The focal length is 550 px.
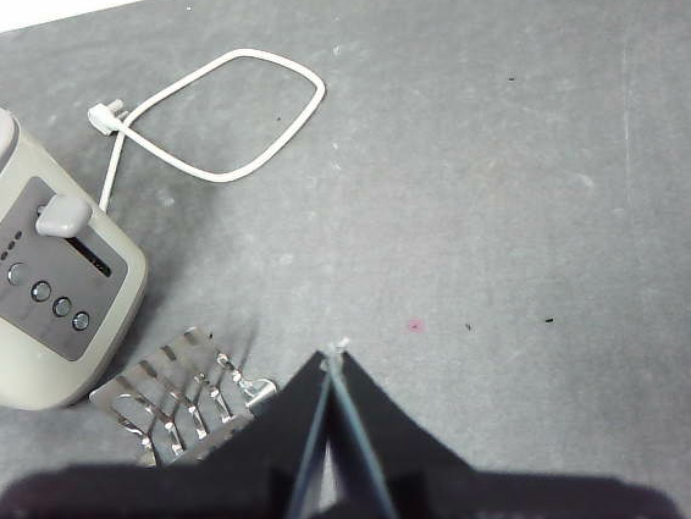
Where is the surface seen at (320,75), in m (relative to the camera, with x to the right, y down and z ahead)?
(-0.026, -0.193, 0.573)

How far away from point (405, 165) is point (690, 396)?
0.27 meters

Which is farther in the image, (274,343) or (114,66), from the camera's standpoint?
(114,66)

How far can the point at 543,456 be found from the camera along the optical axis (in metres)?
0.33

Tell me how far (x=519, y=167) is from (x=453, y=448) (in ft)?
0.75

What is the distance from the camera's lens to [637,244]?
38.2 centimetres

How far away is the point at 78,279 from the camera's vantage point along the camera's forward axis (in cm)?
37.3

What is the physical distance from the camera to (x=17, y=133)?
337 mm

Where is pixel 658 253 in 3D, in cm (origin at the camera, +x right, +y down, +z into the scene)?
(21.1, -0.4, 37.5)

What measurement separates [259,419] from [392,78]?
49.7 centimetres

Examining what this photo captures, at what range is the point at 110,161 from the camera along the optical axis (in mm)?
570

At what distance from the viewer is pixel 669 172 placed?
0.41 metres

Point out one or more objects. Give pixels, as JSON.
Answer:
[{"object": "white cord", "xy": [215, 115]}]

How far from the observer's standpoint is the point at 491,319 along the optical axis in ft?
1.24

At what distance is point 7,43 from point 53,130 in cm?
26.3

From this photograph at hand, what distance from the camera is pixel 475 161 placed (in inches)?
18.03

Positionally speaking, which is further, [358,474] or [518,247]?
[518,247]

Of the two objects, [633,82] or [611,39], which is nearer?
[633,82]
